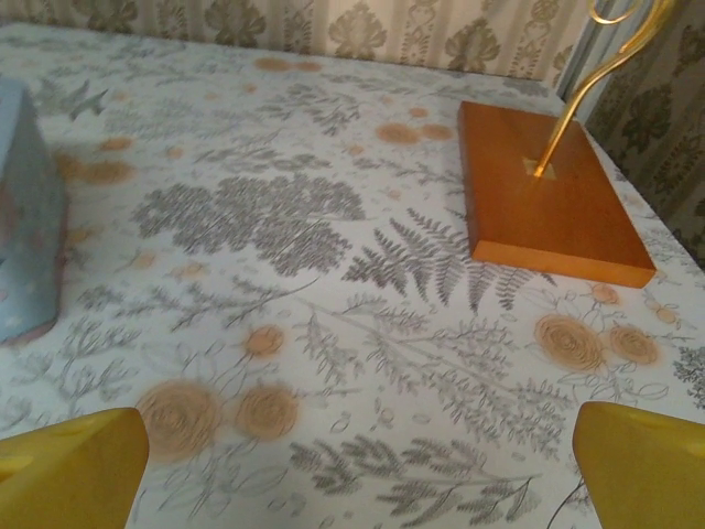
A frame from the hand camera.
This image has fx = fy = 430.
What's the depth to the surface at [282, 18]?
49.0 centimetres or so.
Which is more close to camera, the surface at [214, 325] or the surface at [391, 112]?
The surface at [214, 325] is nearer the lens.
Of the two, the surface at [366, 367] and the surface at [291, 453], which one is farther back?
The surface at [366, 367].
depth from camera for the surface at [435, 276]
It's roughly 27.6 centimetres from the lens.
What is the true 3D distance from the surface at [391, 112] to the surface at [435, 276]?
Somewhere around 21.9 centimetres.
